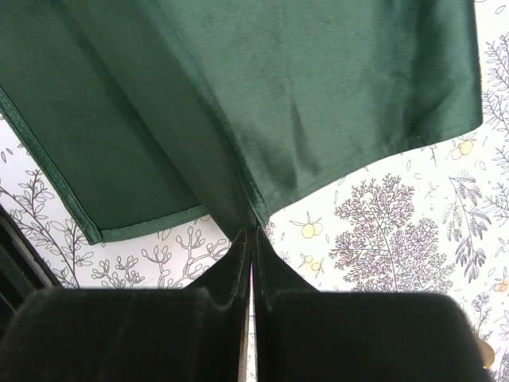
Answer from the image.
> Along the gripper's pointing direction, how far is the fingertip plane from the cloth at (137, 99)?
The forward offset of the cloth at (137, 99) from the gripper's fingertips along the gripper's pointing direction is 0.059 meters.
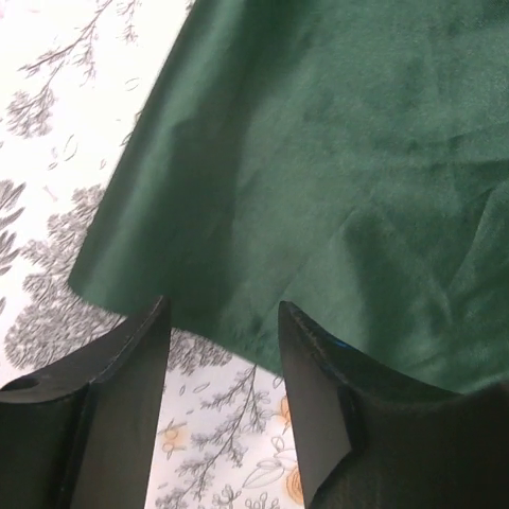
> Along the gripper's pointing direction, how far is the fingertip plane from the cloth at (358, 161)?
The forward offset of the cloth at (358, 161) from the gripper's fingertips along the gripper's pointing direction is 0.064 meters.
